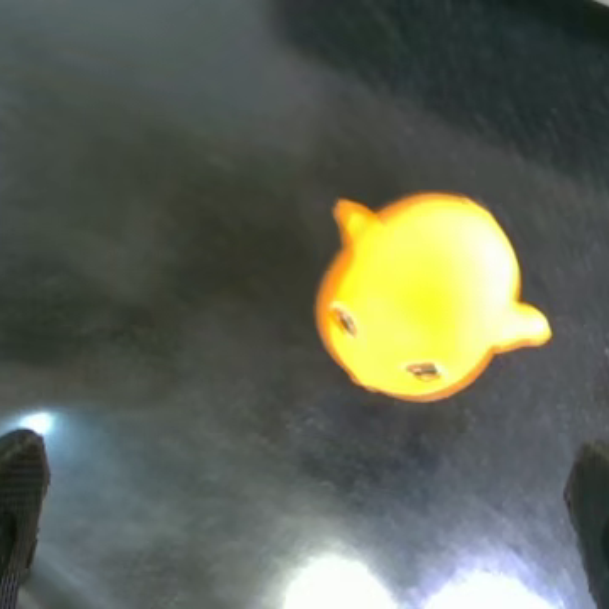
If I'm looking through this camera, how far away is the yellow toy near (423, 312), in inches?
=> 6 in
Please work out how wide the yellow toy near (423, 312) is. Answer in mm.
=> 61 mm
